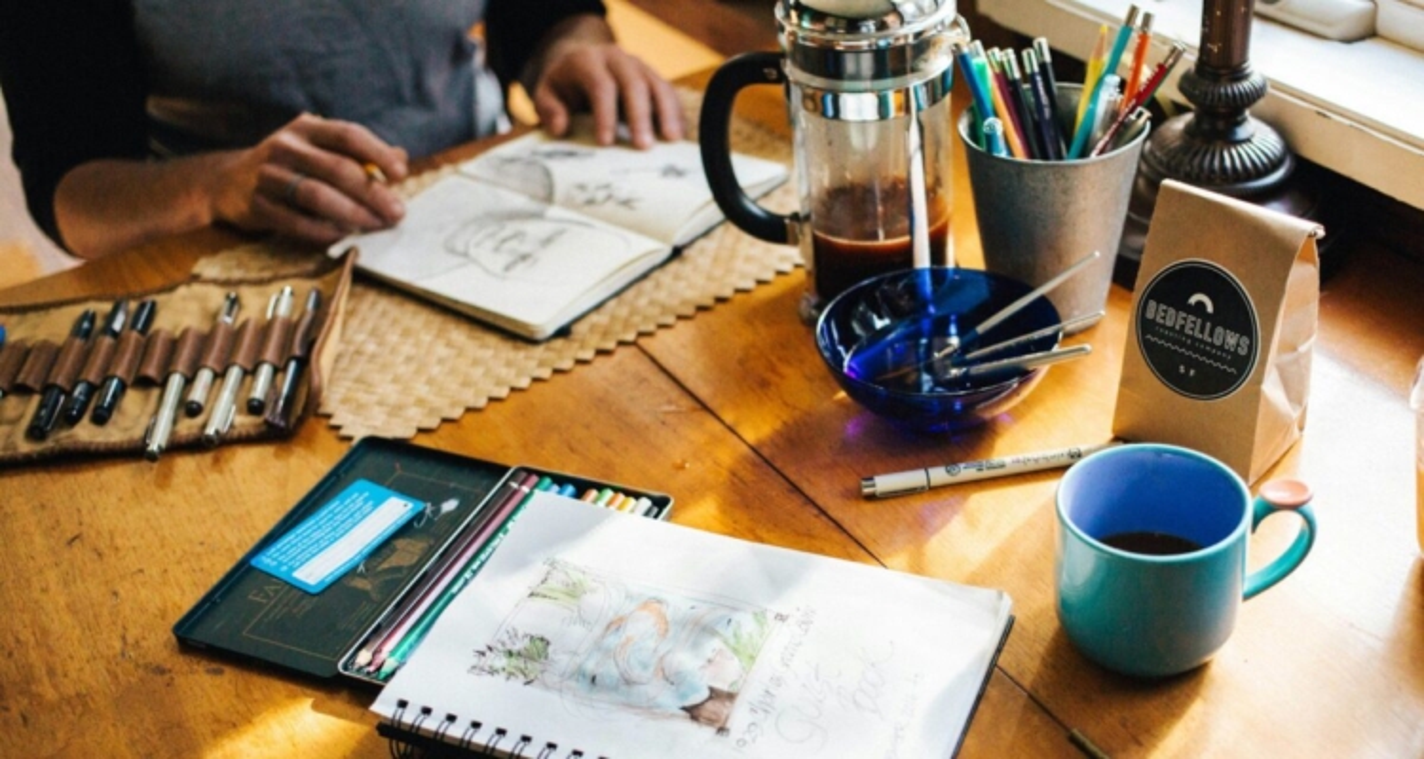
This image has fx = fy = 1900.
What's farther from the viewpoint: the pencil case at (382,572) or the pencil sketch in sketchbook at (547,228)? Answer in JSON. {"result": "pencil sketch in sketchbook"}
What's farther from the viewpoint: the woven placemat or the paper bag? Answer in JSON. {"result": "woven placemat"}
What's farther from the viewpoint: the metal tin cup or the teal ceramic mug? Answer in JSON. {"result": "metal tin cup"}
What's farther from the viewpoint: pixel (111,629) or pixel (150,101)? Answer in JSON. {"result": "pixel (150,101)"}
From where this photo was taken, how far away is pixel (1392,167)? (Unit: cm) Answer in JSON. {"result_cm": 115.0}
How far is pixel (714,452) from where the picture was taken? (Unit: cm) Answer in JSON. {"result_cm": 113.3}
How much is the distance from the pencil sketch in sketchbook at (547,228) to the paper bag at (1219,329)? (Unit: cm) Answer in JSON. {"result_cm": 52.3}
